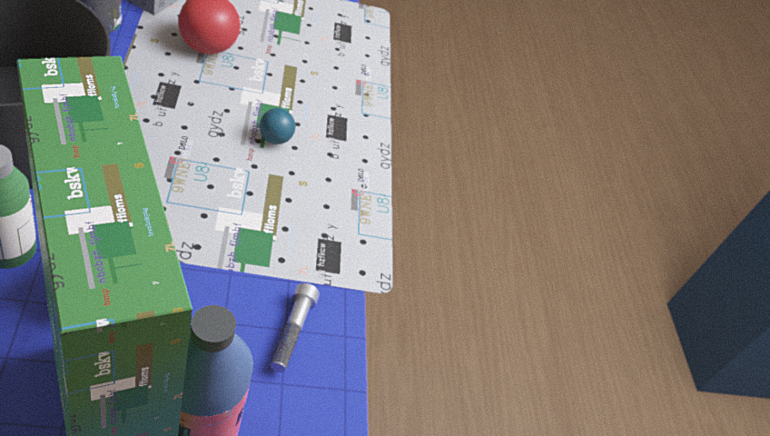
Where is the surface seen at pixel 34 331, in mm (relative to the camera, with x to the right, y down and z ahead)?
(-308, 100, 661)

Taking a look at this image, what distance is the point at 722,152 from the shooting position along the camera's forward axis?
2.694m

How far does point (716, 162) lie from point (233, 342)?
2486 millimetres

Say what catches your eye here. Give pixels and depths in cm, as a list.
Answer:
- box [104,251]: 36.0 cm
- bottle [214,375]: 51.9 cm

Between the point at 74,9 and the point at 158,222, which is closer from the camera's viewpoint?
the point at 158,222

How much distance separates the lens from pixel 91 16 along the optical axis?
0.793m

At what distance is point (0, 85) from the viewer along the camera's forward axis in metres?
0.838

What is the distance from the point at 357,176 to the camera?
0.892 metres

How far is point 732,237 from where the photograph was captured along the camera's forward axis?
187.6 cm

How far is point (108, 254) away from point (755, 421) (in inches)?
76.93

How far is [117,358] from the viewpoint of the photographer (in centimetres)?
35.9

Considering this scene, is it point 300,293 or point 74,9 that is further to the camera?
point 74,9

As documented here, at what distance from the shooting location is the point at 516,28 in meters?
2.901

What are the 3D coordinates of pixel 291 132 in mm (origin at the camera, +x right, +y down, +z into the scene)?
(-109, -100, 873)

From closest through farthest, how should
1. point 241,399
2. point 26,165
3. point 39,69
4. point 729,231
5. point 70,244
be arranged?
1. point 70,244
2. point 39,69
3. point 241,399
4. point 26,165
5. point 729,231

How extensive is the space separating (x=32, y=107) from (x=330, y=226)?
0.446 metres

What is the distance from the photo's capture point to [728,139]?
108.69 inches

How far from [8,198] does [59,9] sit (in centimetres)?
27.4
